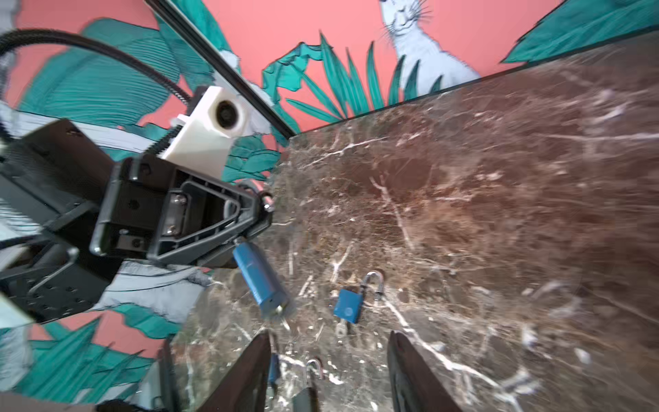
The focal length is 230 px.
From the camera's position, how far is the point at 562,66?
288mm

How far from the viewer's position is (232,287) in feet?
1.885

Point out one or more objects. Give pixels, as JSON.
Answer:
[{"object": "key", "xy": [284, 316]}]

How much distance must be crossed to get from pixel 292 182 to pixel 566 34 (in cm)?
55.0

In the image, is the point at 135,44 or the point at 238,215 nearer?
the point at 238,215

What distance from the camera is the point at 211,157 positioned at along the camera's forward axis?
20.8 centimetres

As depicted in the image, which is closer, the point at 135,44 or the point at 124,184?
the point at 124,184

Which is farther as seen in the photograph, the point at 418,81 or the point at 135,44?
the point at 135,44

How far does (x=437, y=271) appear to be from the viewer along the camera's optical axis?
26.7cm

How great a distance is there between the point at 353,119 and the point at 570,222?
1.520 ft

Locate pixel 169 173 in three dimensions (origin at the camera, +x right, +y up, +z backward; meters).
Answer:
(-0.115, 0.028, -0.168)

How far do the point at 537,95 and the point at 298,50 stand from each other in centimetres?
47.0

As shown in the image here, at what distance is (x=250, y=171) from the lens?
31.60 inches

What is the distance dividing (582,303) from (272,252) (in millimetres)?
479

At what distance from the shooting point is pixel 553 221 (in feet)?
0.721

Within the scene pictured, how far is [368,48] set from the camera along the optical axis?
0.455 m

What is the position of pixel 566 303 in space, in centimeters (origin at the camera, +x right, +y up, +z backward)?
(19.6, -6.8, -18.8)

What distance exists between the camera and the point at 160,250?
155 millimetres
